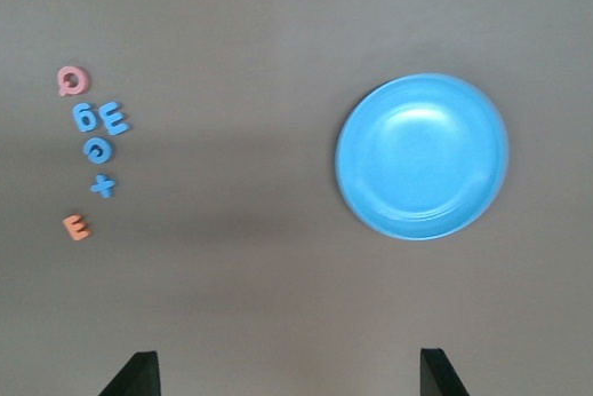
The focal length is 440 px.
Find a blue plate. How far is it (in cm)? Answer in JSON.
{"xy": [422, 148], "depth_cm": 53.5}
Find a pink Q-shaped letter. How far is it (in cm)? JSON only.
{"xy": [66, 73], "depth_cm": 51.7}
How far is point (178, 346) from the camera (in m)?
0.61
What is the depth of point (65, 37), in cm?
51.3
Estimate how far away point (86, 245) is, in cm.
57.9
